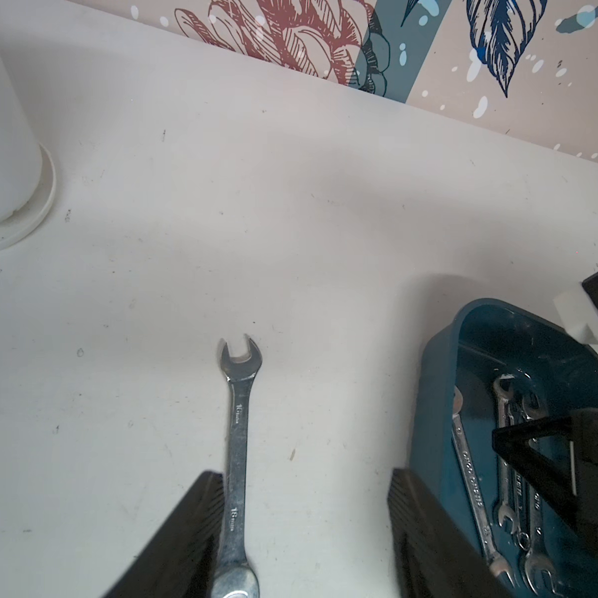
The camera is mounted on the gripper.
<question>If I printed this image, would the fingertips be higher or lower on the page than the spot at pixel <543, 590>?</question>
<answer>The fingertips are higher in the image.</answer>
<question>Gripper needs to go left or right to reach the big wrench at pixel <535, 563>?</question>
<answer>Right!</answer>
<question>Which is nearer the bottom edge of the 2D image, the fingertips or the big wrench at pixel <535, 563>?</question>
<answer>The big wrench at pixel <535, 563> is closer to the bottom edge than the fingertips.</answer>
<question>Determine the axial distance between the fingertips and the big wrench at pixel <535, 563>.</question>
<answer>The big wrench at pixel <535, 563> is 3.3 inches ahead.</answer>
